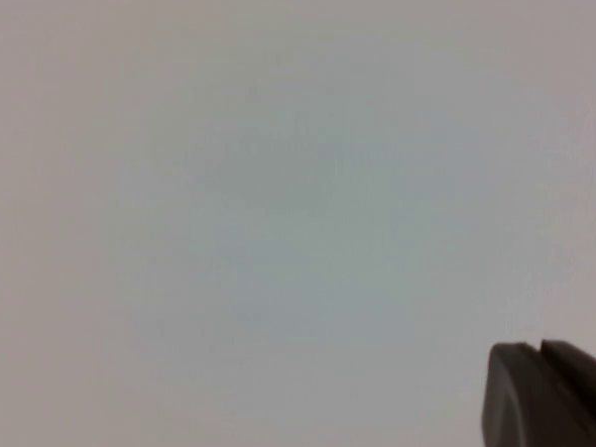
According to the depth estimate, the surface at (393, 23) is 36 centimetres from the camera.
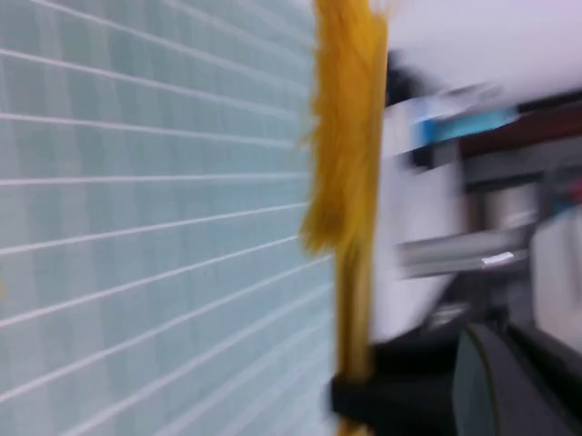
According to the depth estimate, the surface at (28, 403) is 32 centimetres from the camera.
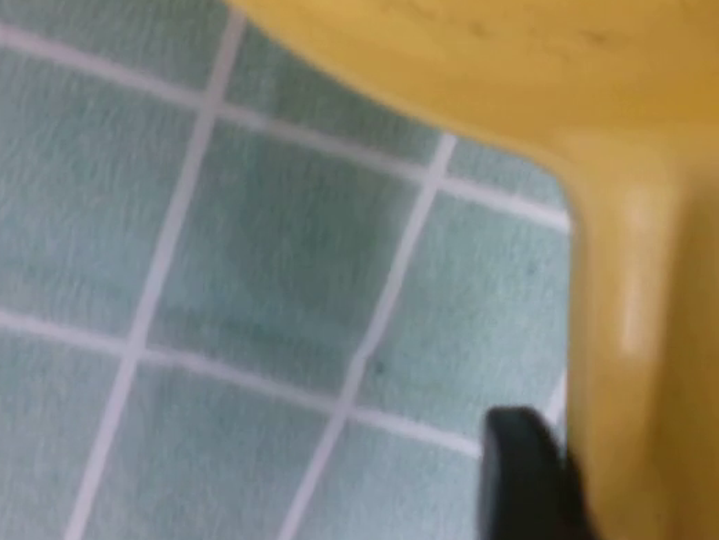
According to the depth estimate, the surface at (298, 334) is 15 centimetres from the camera.
